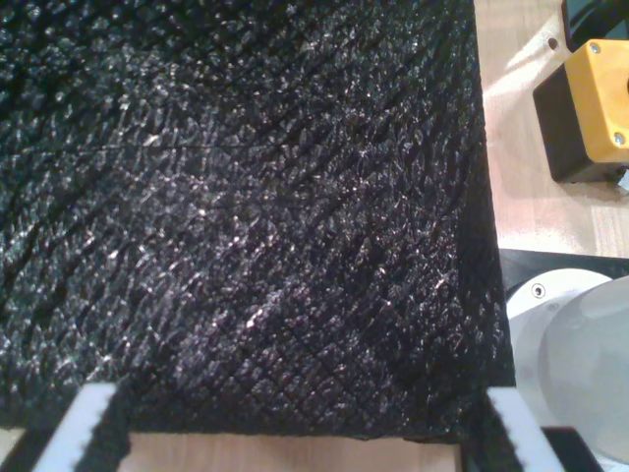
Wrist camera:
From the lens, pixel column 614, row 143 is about 0.34 metres away.
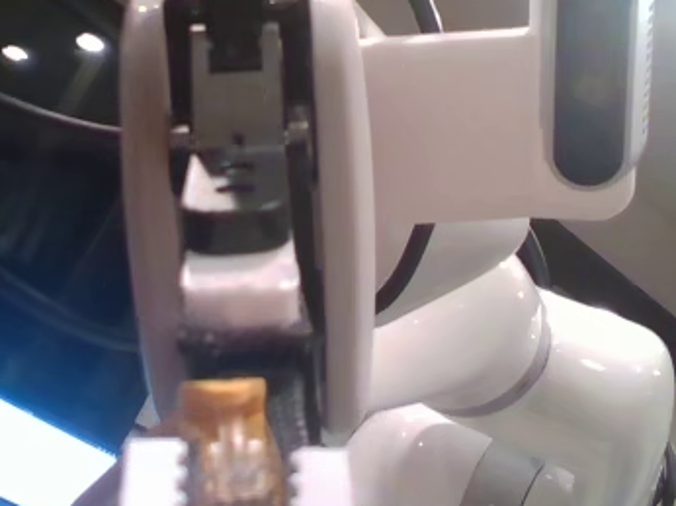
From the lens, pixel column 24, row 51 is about 2.86 metres away.
